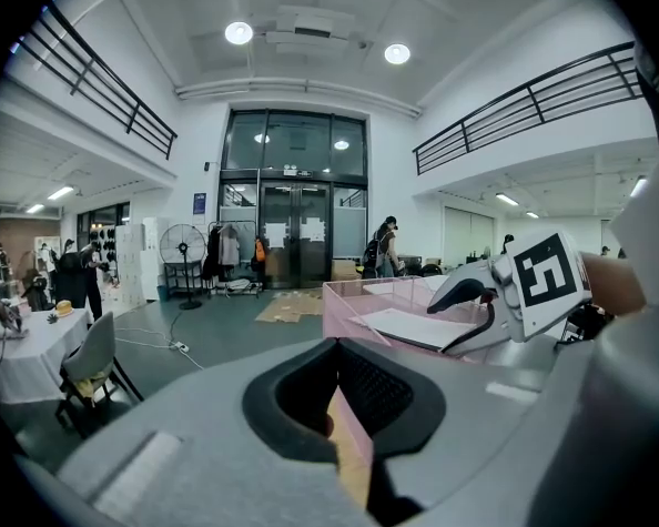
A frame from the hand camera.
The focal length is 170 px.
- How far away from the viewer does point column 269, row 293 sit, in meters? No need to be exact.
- Somewhere near 3.3 meters.
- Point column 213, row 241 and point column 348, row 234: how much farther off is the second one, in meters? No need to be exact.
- The gap is 1.0 meters.
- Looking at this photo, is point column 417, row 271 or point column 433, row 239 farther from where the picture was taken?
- Point column 433, row 239.
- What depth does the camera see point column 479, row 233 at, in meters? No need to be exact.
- About 4.2 meters from the camera.
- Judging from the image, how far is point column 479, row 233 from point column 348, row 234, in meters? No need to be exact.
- Close to 4.4 meters.
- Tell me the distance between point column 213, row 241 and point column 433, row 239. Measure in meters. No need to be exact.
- 5.1 meters or so.
